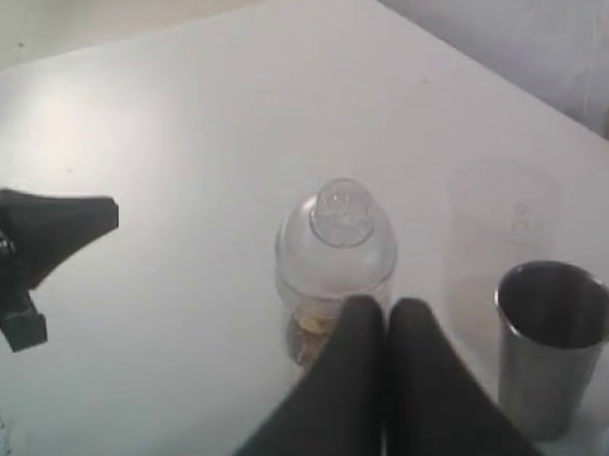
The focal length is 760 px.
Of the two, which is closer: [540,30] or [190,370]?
[190,370]

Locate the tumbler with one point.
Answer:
(549, 344)

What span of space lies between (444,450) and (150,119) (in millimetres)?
981

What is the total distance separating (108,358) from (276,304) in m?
0.155

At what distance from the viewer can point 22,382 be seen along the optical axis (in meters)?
0.689

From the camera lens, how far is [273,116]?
3.326 ft

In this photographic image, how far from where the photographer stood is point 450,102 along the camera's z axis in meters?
1.025

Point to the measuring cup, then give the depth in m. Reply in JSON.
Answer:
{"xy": [494, 239], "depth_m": 0.796}

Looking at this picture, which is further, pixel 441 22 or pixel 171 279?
pixel 441 22

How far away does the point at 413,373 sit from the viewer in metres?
0.093

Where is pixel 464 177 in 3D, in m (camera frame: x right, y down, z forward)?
(0.190, -0.059, 0.888)

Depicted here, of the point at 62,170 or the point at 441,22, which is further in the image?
the point at 441,22

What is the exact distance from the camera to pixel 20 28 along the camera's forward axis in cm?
126.0

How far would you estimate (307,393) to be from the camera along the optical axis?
90 mm

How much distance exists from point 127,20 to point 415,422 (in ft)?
4.207

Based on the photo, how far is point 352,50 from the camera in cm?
116.2

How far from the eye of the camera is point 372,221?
1.685 ft

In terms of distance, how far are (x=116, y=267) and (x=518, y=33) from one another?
62.6cm

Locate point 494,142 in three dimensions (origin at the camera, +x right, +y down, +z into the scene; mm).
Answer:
(240, -108, 942)
